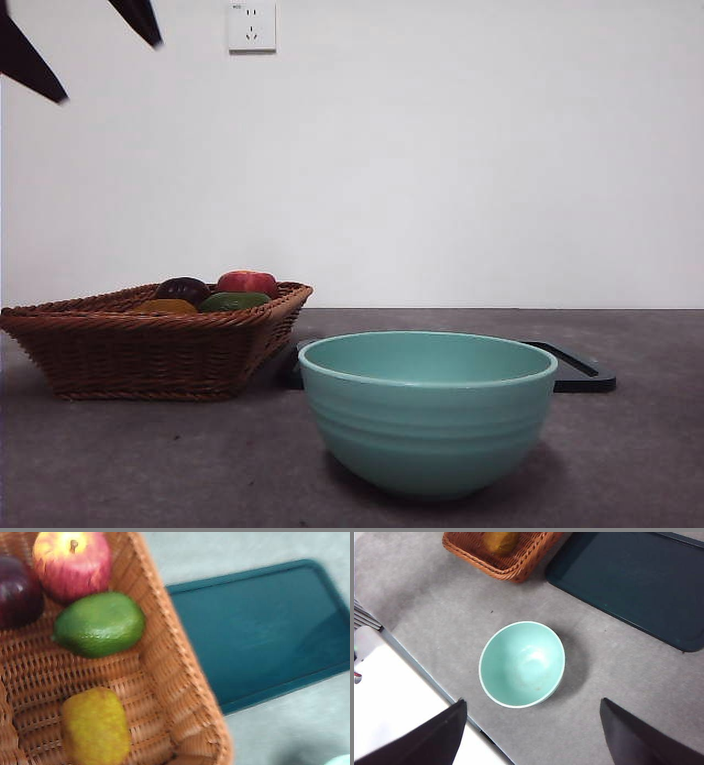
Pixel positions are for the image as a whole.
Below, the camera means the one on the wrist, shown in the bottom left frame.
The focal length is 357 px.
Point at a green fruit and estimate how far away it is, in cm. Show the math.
Pixel: (101, 624)
Edge pixels: (53, 638), (143, 612)
Apparent span = sqrt((143 - 53)^2 + (638 - 612)^2) = 94 px
Actual span: about 8.5 cm
Distance from the camera = focal length * actual span / apparent span = 357 * 8.5 / 94 = 32.3 cm
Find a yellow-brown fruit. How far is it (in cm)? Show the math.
Pixel: (96, 729)
Edge pixels: (65, 738), (128, 722)
Apparent span = sqrt((128 - 65)^2 + (738 - 722)^2) = 65 px
Actual span: about 5.1 cm
Distance from the camera = focal length * actual span / apparent span = 357 * 5.1 / 65 = 28.0 cm
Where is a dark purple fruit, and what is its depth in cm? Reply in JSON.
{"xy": [5, 590], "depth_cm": 29.8}
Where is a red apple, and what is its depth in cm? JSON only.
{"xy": [72, 548], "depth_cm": 31.4}
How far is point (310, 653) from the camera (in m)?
0.440
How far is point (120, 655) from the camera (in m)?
0.365
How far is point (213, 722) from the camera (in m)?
0.308
